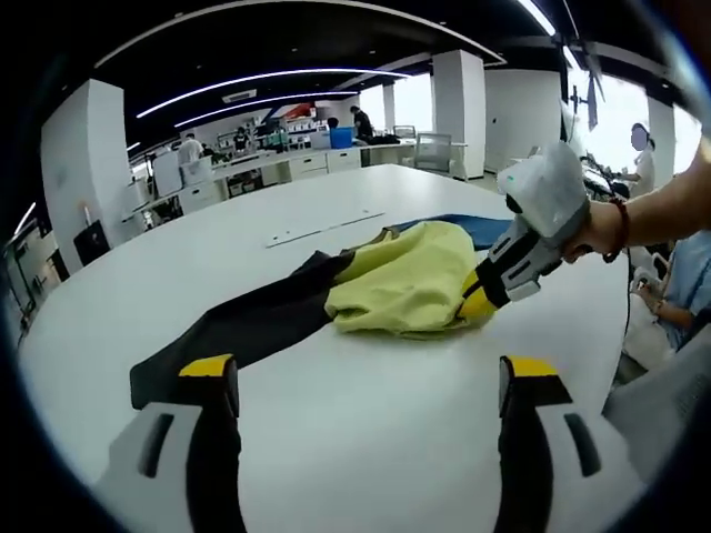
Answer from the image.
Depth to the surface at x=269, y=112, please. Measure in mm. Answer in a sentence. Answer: The surface at x=269, y=112 is at a depth of 5302 millimetres.
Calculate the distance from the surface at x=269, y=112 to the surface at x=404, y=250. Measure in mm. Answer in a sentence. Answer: Taking depth into account, the surface at x=269, y=112 and the surface at x=404, y=250 are 7074 millimetres apart.
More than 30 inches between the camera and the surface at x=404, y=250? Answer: No.
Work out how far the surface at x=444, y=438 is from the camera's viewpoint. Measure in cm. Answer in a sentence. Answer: The surface at x=444, y=438 appears at a camera distance of 14.8 centimetres.
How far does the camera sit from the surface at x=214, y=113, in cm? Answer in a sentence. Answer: In camera coordinates, the surface at x=214, y=113 has a depth of 448.7 centimetres.
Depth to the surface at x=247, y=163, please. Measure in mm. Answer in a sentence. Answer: The surface at x=247, y=163 lies at roughly 2365 millimetres from the camera.
